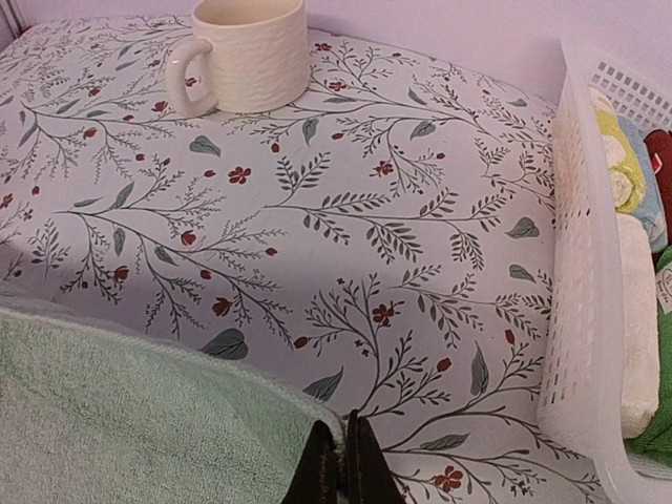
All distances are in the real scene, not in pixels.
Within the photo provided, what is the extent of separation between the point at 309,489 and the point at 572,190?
9.10 inches

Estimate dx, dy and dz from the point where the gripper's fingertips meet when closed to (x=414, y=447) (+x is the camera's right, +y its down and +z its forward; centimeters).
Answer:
(4.1, 5.7, 8.0)

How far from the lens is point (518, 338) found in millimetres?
206

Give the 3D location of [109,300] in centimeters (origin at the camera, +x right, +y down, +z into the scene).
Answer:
(-14.9, 3.3, 19.9)

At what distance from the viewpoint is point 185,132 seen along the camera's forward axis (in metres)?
0.27

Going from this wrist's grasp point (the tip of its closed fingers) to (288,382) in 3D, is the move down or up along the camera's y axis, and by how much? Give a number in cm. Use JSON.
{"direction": "down", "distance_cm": 2.1}

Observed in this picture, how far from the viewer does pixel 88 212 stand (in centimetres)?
22.9

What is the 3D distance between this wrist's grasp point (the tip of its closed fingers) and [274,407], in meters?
0.07

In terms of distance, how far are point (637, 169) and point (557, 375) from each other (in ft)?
0.46

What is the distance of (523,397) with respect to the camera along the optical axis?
188 millimetres

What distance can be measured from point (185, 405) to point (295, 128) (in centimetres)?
21.7

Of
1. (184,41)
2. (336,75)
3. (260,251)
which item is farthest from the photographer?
(184,41)

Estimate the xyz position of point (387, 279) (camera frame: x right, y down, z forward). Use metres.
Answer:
(0.031, 0.019, 0.221)

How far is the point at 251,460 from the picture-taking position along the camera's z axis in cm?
14.8

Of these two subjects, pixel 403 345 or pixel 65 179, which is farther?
pixel 65 179

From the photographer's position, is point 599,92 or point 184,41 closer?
point 599,92

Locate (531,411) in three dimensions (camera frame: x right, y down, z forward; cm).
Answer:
(12.0, 10.0, 18.4)

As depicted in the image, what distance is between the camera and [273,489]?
0.14 metres

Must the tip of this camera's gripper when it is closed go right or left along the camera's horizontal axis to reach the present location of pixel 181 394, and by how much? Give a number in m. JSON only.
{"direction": "left", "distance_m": 0.080}

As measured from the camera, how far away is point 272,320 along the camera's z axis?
204mm

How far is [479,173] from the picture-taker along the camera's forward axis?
269 mm

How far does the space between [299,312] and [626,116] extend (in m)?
0.35

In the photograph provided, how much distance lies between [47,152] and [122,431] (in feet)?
0.89

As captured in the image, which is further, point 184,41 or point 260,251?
point 184,41

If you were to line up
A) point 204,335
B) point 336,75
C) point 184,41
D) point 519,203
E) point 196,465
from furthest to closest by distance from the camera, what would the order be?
point 184,41, point 336,75, point 519,203, point 204,335, point 196,465

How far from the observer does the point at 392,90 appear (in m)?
0.31

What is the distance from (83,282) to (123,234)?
4.5 cm
